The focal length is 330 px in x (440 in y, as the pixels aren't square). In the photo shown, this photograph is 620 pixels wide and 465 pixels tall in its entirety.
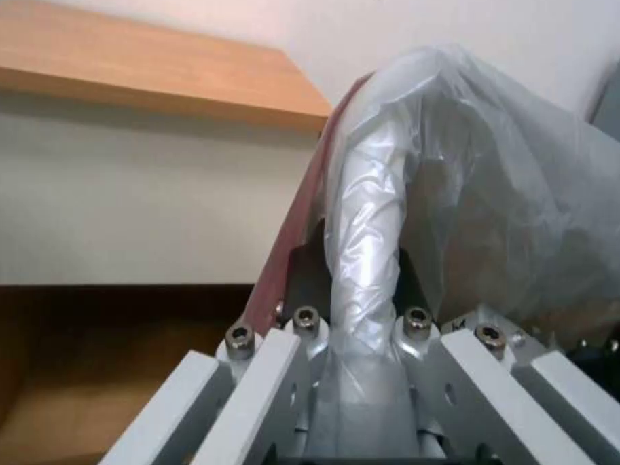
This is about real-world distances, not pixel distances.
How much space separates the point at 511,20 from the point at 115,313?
0.902 meters

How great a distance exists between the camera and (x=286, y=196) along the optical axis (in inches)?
13.56

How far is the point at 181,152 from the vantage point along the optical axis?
0.297m

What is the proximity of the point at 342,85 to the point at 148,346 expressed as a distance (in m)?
0.508

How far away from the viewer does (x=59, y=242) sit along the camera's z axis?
30.0cm

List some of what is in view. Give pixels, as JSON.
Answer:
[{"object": "trash can", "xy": [367, 261]}]

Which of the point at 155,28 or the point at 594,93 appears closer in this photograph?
the point at 155,28

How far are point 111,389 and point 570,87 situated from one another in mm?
1074

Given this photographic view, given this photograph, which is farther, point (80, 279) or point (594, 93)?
point (594, 93)

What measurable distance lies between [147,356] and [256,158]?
1.258 feet

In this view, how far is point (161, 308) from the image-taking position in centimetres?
62.9

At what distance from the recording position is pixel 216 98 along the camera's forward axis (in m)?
0.279

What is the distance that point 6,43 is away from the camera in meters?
0.286

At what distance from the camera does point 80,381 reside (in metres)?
0.499

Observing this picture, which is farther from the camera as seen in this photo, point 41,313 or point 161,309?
point 161,309

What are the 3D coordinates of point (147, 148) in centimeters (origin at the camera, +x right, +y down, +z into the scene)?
(-14.1, -5.5, 28.9)

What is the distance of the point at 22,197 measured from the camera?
0.278 m

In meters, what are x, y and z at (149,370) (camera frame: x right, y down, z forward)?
(-0.260, 0.168, 0.534)
